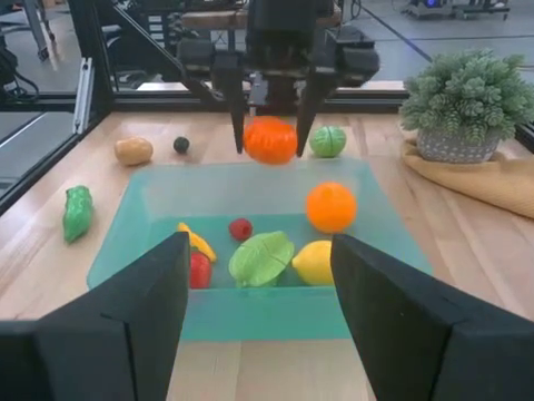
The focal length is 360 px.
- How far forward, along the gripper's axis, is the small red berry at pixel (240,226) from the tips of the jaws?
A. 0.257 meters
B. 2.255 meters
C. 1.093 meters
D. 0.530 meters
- A.
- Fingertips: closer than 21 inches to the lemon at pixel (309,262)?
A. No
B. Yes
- B.
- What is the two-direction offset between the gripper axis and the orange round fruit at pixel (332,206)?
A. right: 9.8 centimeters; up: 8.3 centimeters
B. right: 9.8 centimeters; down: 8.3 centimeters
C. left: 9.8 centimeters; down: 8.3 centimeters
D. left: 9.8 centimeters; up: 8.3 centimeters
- B.
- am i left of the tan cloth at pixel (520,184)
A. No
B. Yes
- B.
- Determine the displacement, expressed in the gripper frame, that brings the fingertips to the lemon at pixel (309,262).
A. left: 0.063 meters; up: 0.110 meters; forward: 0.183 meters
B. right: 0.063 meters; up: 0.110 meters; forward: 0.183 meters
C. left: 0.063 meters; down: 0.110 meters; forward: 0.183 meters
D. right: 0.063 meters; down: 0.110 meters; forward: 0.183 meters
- D.
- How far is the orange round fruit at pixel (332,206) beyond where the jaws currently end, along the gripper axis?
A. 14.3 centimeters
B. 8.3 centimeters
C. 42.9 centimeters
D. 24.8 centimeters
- D.
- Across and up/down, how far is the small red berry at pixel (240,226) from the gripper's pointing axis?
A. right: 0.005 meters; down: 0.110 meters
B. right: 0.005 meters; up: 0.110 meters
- A.
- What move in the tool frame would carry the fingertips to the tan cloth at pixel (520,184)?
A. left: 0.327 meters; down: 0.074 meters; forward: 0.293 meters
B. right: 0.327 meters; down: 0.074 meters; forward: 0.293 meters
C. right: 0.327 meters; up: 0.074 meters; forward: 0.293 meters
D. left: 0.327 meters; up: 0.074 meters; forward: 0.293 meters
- B.
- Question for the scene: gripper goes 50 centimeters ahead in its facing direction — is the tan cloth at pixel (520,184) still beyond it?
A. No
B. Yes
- A.
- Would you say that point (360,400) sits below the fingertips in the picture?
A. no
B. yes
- B.
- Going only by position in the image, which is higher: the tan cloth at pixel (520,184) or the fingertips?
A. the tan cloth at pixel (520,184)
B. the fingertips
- A.
